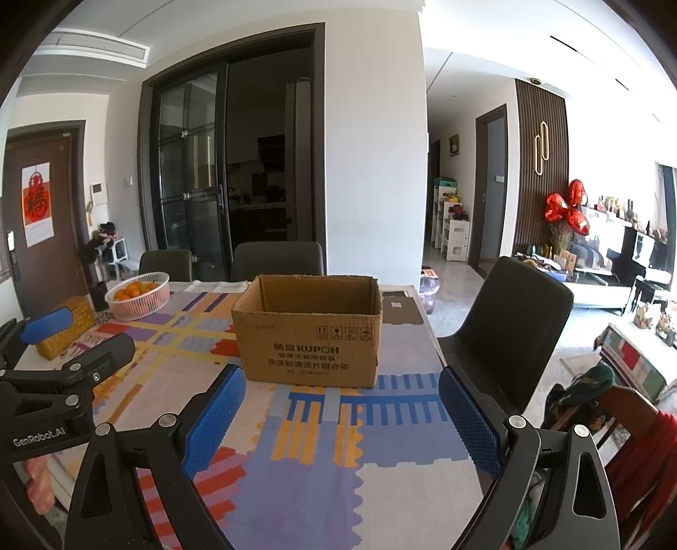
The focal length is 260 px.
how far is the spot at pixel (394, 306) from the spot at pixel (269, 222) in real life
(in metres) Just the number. 2.307
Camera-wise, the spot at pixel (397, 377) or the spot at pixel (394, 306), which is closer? spot at pixel (397, 377)
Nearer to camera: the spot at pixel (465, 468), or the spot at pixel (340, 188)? spot at pixel (465, 468)
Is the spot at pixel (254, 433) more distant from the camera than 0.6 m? no
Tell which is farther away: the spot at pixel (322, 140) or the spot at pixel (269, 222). spot at pixel (269, 222)
